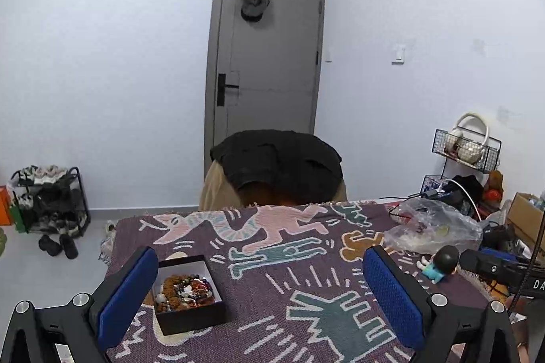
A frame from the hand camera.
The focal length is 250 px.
Input: What's the distance to the small black box from the camera position? No need to be exact.
Output: 13in
Input: Give the depth of the dark garment relative to the camera. No need to be exact.
Output: 34in
Input: What is the length of the dark garment at its widest or tallest, whichever is longer? No need to be exact.
Output: 19in
